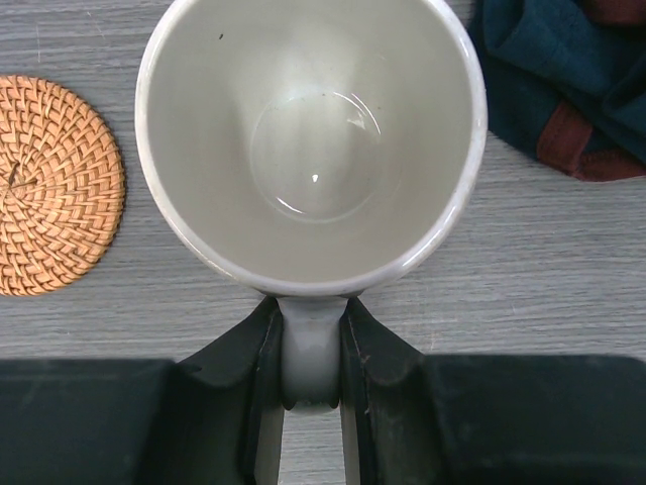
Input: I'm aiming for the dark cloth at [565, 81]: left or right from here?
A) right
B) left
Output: A)
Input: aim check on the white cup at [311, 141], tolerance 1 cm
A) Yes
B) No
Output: B)
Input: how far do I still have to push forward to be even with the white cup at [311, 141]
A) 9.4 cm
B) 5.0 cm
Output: B)
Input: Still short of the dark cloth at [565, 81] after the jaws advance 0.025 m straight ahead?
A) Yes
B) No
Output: A)
